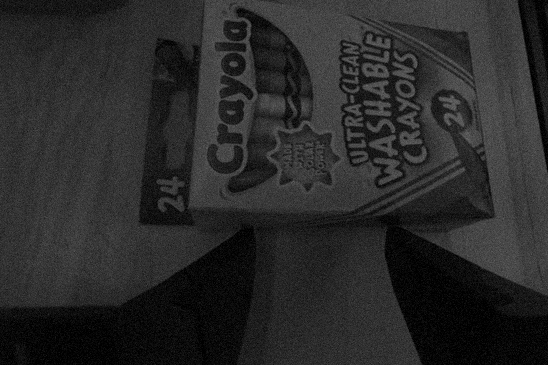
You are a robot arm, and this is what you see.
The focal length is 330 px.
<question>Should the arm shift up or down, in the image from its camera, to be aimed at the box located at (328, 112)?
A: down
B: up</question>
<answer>B: up</answer>
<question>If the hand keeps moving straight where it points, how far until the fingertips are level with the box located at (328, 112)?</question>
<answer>8 millimetres.</answer>
